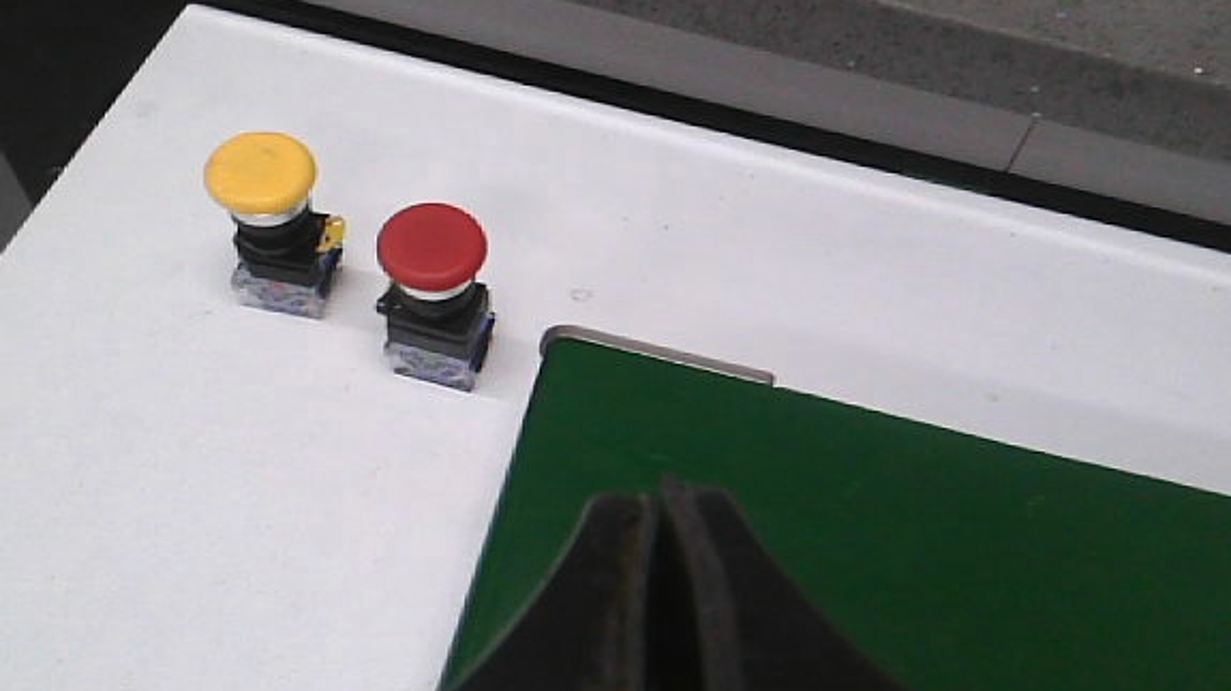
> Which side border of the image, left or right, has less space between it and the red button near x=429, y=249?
left
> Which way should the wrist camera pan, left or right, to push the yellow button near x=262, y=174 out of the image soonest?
right
